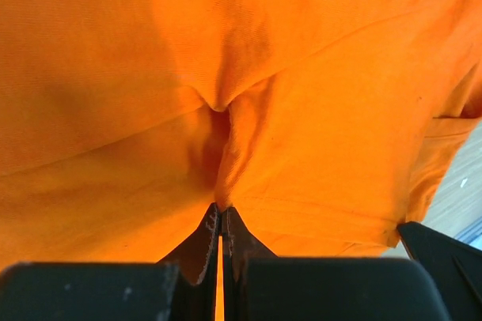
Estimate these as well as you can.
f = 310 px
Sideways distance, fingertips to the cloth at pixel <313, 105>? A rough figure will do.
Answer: 48mm right
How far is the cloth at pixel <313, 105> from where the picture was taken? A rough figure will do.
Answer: ~161mm
